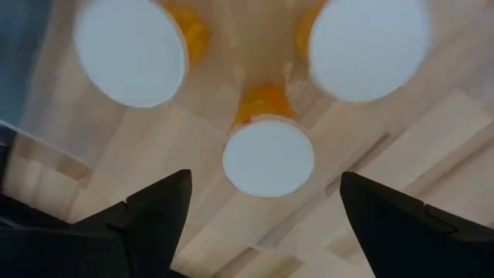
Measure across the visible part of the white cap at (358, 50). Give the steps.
True span ≈ 3.5 cm
Opposite edges: (309, 50), (427, 50)
Span in the image = 427 − 309 = 118 px
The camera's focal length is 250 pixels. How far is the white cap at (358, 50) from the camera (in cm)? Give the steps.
Distance from the camera = focal length × true span / span in the image = 250 × 3.5 / 118 = 7.4 cm
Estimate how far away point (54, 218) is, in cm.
24.3
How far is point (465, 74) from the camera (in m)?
0.16
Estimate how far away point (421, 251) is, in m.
0.07
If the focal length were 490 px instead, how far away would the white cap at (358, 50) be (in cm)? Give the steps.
Distance from the camera = focal length × true span / span in the image = 490 × 3.5 / 118 = 14.5 cm
